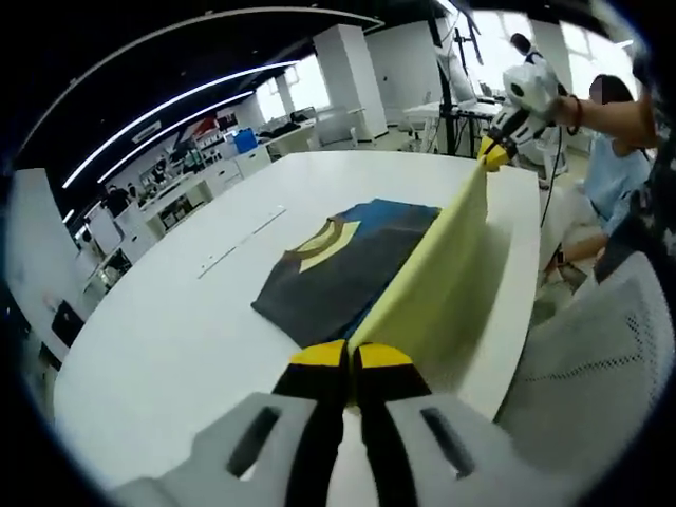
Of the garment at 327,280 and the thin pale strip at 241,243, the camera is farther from the thin pale strip.
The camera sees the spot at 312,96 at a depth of 4.876 meters.
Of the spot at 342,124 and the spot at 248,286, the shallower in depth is the spot at 248,286.
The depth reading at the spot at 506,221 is 0.328 meters.
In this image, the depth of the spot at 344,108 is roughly 2.545 meters.
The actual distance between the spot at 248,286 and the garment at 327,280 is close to 0.154 meters.
